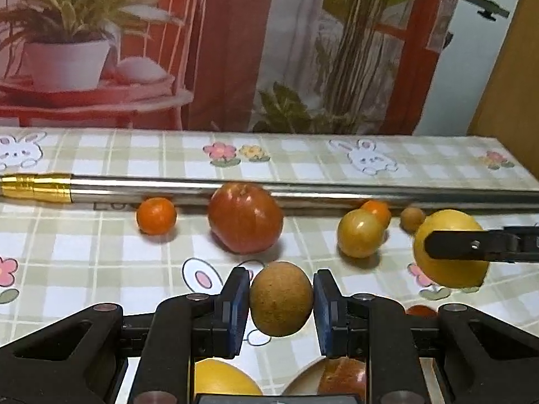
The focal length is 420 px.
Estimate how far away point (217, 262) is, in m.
0.363
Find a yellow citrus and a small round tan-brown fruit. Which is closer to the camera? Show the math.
Yellow citrus: at (450, 273), depth ≈ 24.5 cm
Small round tan-brown fruit: at (281, 296), depth ≈ 14.0 cm
Comparison: 14.0 < 24.5
Closer to the camera: small round tan-brown fruit
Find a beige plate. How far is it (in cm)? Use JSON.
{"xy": [307, 382], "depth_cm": 25.9}
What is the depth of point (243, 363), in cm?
28.7
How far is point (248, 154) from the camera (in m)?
0.514
